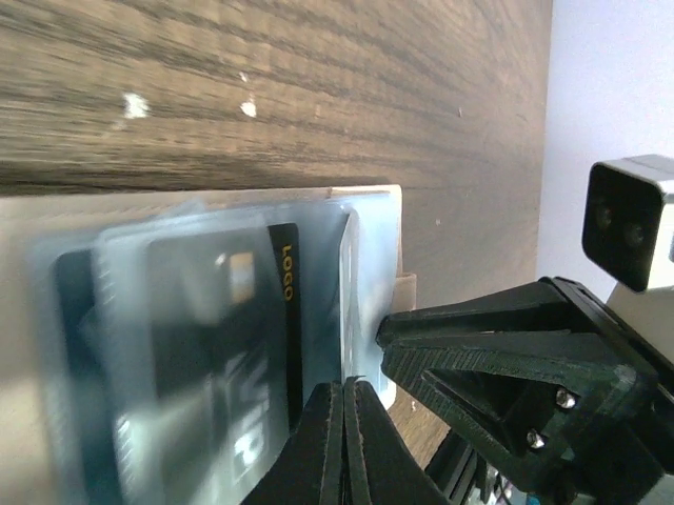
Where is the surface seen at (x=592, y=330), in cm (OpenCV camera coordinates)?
(9.7, 2.9, 15.8)

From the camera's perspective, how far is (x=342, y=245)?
5.34 inches

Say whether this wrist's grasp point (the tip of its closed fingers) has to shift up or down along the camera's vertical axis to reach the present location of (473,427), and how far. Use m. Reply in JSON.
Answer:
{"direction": "down", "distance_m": 0.031}

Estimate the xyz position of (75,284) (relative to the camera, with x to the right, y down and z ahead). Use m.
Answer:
(-0.046, 0.005, 0.070)

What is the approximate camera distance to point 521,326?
17.4cm

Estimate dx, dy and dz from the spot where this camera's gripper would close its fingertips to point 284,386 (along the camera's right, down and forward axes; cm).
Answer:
(-1.7, 0.3, 2.3)

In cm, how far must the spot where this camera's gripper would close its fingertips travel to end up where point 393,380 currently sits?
6.5

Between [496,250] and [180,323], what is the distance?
0.357 meters

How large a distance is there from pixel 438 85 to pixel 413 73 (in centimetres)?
3.7

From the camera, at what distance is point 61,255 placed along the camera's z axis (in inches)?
2.71

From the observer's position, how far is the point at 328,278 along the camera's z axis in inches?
5.28

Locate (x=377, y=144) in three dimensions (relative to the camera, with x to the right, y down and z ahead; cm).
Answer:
(1.5, -4.7, 17.3)

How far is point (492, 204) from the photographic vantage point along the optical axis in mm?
362

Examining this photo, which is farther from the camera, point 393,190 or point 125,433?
point 393,190

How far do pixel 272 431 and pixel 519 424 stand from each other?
0.100 metres

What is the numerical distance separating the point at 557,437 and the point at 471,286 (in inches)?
7.19

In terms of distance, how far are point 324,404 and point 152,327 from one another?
3.8 cm

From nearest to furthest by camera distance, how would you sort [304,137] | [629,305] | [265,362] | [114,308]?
[114,308] < [265,362] < [304,137] < [629,305]

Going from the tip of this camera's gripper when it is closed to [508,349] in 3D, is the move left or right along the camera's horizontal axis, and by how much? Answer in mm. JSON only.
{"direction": "right", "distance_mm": 58}

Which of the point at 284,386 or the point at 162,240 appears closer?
the point at 162,240

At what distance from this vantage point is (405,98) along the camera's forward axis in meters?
0.194

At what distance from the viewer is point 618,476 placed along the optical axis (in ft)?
0.462

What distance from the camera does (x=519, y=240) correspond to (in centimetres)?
50.5

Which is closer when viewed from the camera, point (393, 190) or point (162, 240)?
point (162, 240)

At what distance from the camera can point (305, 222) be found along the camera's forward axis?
0.407ft

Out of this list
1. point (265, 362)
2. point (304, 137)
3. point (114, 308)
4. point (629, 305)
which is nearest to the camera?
point (114, 308)

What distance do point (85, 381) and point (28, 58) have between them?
5.5cm
